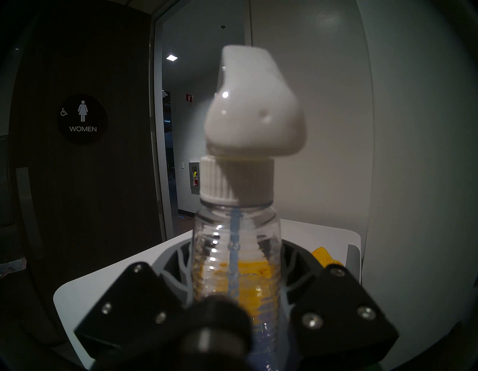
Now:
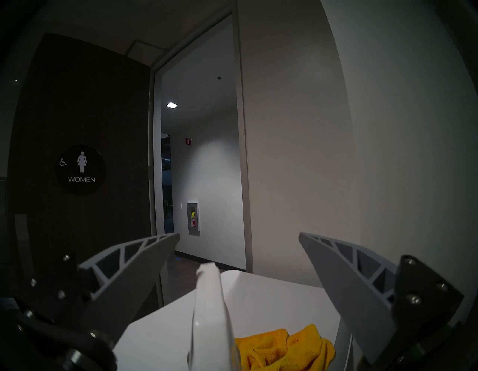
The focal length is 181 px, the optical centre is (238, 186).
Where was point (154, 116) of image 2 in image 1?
[154, 66]
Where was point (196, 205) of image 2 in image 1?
[198, 164]
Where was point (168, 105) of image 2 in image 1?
[168, 57]
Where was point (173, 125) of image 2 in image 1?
[173, 81]
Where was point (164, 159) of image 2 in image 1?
[164, 117]
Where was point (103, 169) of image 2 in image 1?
[104, 118]
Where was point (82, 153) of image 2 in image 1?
[83, 102]
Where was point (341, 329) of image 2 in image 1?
[349, 258]
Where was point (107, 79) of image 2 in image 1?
[107, 28]
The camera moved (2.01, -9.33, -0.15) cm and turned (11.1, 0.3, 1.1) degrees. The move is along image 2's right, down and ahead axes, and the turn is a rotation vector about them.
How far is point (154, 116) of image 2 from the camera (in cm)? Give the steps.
Match in image 1: (154, 66)
Lens distortion: too large to triangulate
Depth by eye ≈ 142.6 cm
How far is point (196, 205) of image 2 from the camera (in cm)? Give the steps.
Match in image 1: (198, 164)
Lens distortion: small
Corrected for the turn = (198, 164) rotated by (-11.1, -0.3, -1.1) degrees = (197, 200)
Disparity in y = 200 - 205 = -5 px, too small to triangulate
Depth by eye ≈ 346.3 cm
